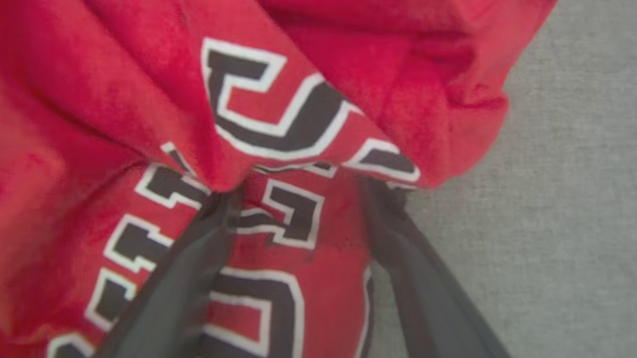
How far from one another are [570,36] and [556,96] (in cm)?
2.7

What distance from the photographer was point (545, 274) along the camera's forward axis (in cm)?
10.5

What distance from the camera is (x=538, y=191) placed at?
106mm

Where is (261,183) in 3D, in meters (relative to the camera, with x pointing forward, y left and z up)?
(0.095, 0.018, -0.001)

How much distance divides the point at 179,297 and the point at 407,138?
69 millimetres

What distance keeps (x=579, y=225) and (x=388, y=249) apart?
0.079m

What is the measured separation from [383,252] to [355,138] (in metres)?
0.034

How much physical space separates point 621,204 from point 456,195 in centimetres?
6.2

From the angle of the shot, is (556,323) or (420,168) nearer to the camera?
(420,168)

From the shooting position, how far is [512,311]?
105 millimetres

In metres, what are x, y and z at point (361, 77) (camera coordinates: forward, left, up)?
(0.080, -0.012, 0.028)

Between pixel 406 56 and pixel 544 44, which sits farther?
pixel 544 44

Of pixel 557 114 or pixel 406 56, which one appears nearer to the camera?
pixel 406 56

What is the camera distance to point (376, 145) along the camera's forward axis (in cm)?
7.2

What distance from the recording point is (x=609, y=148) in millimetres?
106

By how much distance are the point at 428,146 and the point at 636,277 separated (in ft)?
0.322

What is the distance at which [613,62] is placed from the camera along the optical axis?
0.354 ft

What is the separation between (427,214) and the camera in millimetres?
107

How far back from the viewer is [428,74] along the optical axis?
0.081 metres

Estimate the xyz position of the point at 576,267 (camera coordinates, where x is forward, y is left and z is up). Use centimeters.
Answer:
(10.4, -9.2, -3.2)

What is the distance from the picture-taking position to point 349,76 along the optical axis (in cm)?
8.0
